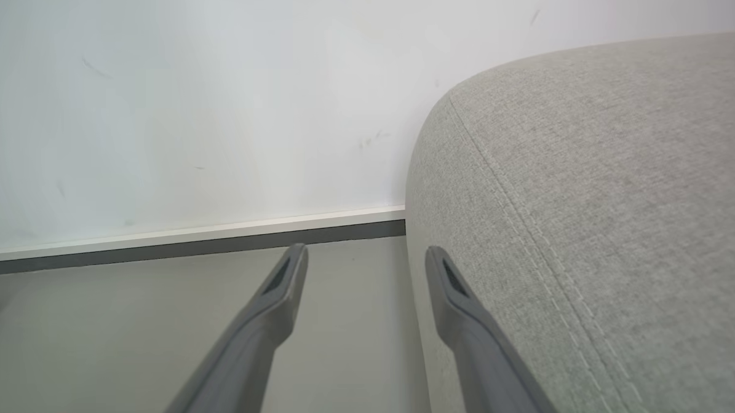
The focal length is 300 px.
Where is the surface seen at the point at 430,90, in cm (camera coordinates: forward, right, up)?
(43.5, 8.9, 16.4)

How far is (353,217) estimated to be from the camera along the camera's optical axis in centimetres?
55.8

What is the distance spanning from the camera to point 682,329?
0.078m

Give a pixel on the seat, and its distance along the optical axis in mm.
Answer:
[593,205], 120 mm

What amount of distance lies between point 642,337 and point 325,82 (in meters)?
0.429

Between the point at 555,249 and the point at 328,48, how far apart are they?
15.07 inches

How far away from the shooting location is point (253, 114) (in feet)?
1.490

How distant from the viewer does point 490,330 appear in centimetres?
6.8

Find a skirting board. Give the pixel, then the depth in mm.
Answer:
[193, 235], 581 mm

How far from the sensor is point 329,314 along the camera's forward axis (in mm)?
475

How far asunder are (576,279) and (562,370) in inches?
1.29

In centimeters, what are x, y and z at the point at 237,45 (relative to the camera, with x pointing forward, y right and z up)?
(39.9, -16.8, 20.8)

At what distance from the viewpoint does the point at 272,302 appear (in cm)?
7.7

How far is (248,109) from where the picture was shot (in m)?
0.449

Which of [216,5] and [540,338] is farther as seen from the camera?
[216,5]

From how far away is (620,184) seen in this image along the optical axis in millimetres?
121

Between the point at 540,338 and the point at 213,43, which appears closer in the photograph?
the point at 540,338

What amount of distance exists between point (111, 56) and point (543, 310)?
0.559 meters

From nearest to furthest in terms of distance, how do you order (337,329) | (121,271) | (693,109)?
1. (693,109)
2. (337,329)
3. (121,271)
